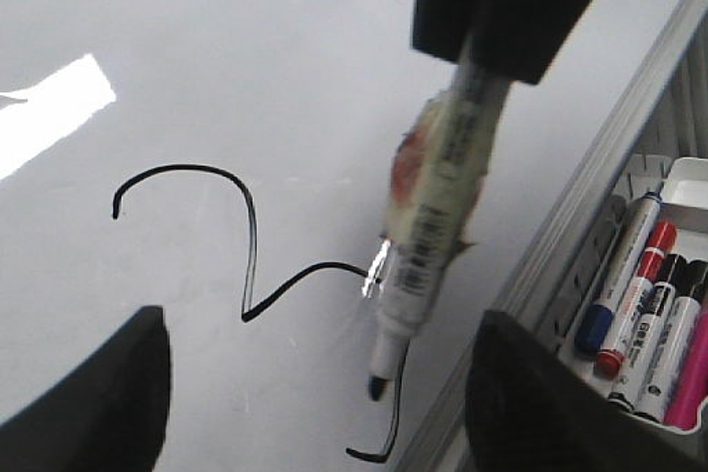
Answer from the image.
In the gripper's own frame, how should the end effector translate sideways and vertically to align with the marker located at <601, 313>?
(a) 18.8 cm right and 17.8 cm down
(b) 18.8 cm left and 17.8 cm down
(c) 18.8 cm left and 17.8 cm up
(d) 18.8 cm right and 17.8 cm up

a

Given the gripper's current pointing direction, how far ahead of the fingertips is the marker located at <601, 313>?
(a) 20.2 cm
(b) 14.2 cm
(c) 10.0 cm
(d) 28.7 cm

d

